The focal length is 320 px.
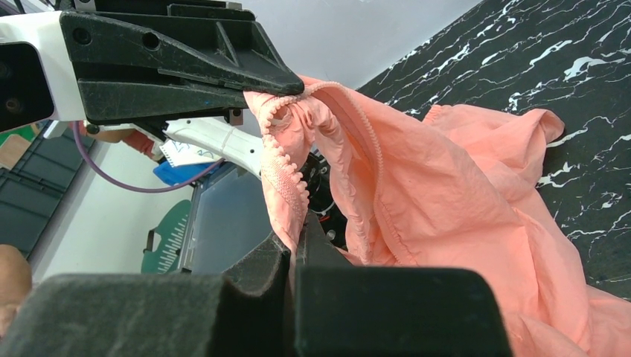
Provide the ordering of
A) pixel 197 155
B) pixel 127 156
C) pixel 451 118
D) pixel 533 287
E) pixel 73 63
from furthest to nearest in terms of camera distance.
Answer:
1. pixel 127 156
2. pixel 197 155
3. pixel 451 118
4. pixel 533 287
5. pixel 73 63

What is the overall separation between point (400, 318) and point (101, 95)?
194 millimetres

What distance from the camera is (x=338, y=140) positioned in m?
0.17

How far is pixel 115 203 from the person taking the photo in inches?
88.32

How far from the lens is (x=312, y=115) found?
5.82 inches

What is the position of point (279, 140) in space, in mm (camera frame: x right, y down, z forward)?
(-15, -17, 136)

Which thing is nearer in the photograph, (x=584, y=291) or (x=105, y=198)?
(x=584, y=291)

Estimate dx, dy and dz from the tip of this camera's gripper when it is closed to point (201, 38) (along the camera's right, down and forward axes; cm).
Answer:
(-5.7, -9.9, 3.3)

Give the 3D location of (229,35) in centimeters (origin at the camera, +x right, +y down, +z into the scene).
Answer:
(-5.1, -8.6, 18.8)

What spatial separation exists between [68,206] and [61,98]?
2.35 meters

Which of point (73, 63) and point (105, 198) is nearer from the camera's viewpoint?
point (73, 63)

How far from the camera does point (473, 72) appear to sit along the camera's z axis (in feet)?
1.70

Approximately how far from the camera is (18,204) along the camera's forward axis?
1.84 metres

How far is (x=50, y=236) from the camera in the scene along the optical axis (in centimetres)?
188.8

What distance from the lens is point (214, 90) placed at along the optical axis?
0.16 metres

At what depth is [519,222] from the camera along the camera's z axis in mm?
306

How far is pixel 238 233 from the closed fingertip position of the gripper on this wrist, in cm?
64.7

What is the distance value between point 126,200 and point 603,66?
102.05 inches

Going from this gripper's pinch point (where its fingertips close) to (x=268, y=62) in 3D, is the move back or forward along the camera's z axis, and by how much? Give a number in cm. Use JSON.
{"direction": "forward", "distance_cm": 2.6}

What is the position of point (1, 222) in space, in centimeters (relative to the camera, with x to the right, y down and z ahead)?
(-172.7, 22.1, 175.1)

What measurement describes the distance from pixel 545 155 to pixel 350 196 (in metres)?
0.32

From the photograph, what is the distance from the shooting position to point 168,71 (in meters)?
0.16

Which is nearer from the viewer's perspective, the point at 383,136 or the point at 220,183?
the point at 383,136

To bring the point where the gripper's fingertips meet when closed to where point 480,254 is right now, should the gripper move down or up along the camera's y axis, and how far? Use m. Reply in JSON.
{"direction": "down", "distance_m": 0.053}

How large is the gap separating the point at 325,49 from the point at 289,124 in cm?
62.4

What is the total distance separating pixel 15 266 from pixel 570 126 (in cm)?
122.6

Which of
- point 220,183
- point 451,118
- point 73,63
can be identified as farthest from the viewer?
point 220,183
